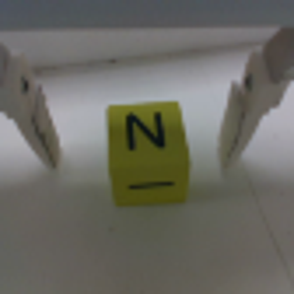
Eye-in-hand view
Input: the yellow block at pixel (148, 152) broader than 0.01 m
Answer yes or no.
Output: Yes
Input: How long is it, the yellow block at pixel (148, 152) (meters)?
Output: Approximately 0.044 m
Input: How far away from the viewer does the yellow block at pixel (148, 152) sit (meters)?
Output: Approximately 0.149 m
